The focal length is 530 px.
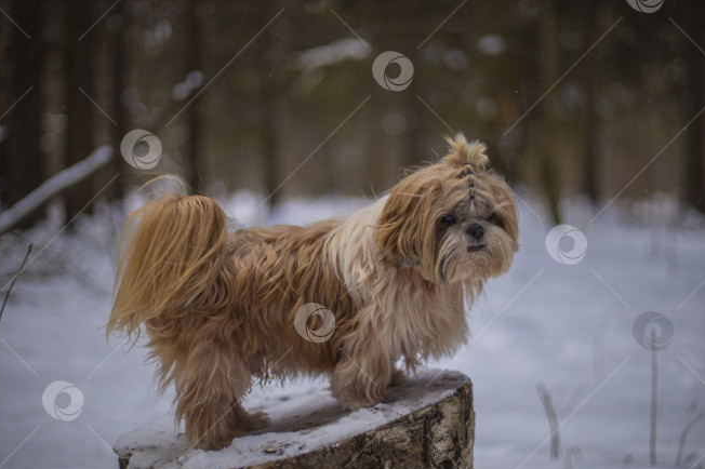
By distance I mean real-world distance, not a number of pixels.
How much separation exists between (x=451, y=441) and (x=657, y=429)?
241 centimetres

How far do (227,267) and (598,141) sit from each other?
53.6 ft

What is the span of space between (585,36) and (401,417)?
35.5ft

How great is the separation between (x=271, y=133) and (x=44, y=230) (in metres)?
6.34

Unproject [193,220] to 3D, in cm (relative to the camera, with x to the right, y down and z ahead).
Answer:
(-71, -6, 241)

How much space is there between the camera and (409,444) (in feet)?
7.03

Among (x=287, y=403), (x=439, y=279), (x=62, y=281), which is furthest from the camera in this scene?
(x=62, y=281)

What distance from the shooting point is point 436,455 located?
222 centimetres

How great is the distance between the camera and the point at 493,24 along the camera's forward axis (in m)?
8.65

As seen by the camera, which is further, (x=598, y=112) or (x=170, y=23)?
(x=598, y=112)

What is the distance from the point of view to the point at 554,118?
9400mm

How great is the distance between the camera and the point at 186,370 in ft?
7.78

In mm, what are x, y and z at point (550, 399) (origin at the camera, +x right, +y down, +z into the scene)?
(1650, 1372, 4258)

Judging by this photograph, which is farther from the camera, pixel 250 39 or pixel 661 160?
pixel 661 160

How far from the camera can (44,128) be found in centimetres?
979

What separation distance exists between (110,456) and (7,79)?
5.77 meters

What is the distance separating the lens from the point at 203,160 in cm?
1073

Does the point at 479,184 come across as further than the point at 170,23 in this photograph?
No

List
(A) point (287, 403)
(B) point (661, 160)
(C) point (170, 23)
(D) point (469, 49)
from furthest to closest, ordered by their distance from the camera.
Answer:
(B) point (661, 160)
(D) point (469, 49)
(C) point (170, 23)
(A) point (287, 403)

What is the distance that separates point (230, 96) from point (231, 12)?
453 centimetres

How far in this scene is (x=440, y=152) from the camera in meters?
2.91

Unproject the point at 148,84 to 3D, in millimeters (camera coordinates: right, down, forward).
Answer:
(-4476, -3283, 11974)

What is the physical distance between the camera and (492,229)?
2.28 metres
